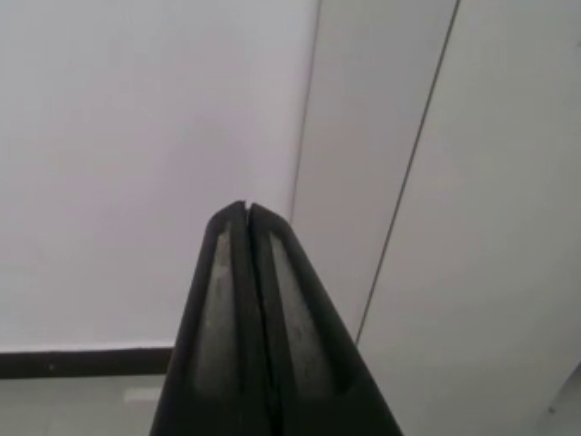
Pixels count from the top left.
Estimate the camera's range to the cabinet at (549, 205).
Approximately 37.5 cm
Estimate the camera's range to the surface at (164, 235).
Approximately 62.7 cm
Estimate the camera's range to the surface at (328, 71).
Approximately 47.5 cm
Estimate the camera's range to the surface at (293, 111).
Approximately 55.7 cm
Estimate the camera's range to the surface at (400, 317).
Approximately 42.0 cm
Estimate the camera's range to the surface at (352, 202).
Approximately 42.6 cm
